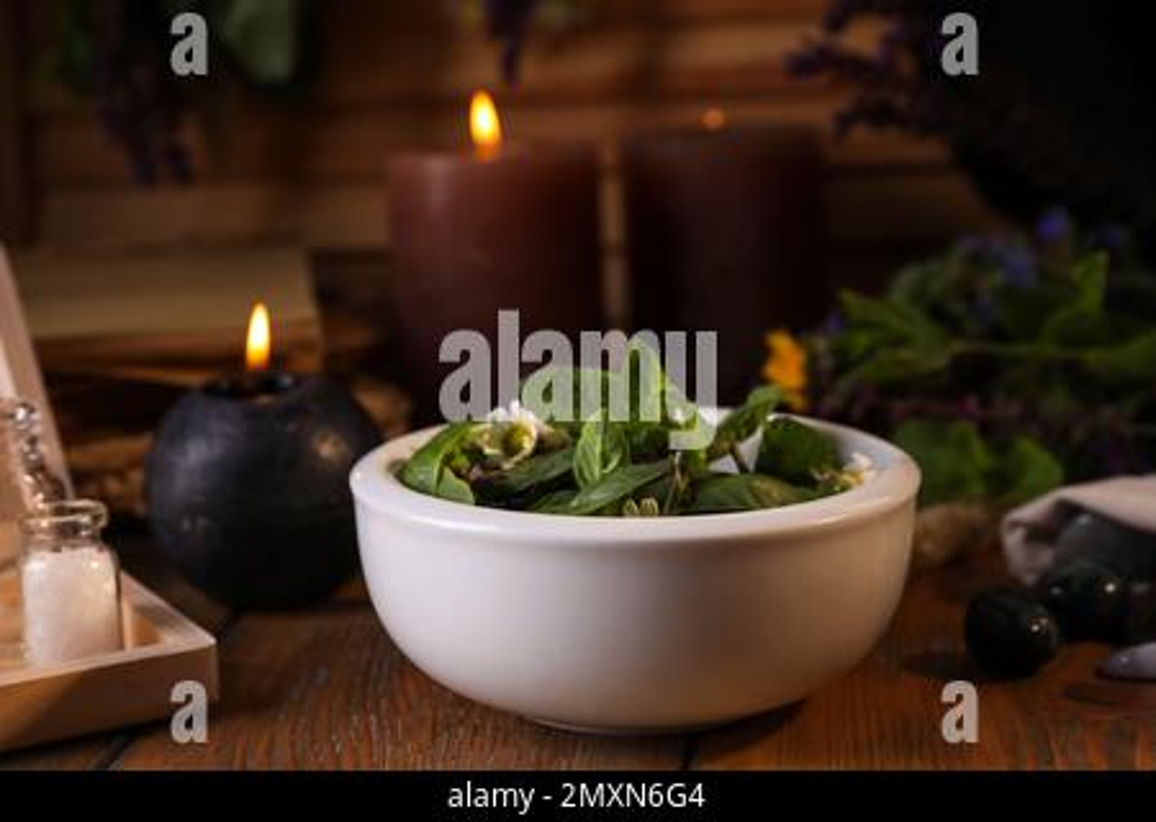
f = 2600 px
Along the camera's viewing axis, the brown pillar candle @ 489,247 is 84cm out.
Of the small dark stone @ 1010,633 and pixel 1136,83, the more remote from the camera is pixel 1136,83.
Relative to the camera, the white ceramic dish @ 635,597 sits at a depth of 58cm.
The camera depth at pixel 931,527 is 74cm.
The estimated depth of pixel 553,404 from the camera is 64cm.
Pixel 273,209 sits 98cm from the camera.
